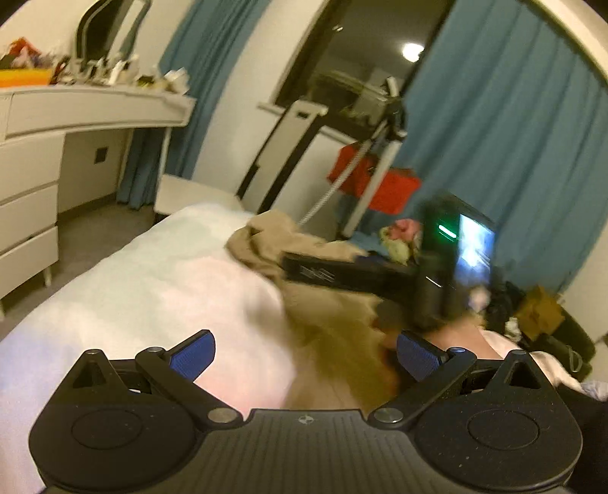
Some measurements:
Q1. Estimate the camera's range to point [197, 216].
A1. 0.42 m

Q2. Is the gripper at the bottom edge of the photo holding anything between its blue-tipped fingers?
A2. No, nothing

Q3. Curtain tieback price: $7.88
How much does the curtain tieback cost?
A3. $7.88

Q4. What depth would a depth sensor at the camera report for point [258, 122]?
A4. 1.47 m

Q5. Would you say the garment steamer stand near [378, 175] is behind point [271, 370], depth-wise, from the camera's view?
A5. Yes

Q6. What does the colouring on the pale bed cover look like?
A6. Soft, blended pastel patches

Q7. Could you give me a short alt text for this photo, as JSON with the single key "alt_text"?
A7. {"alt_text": "A gripper's view of a bedroom with beige fabric on a bed, a white vanity desk, a chair and blue curtains"}

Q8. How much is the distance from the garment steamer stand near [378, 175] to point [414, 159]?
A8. 0.56 m

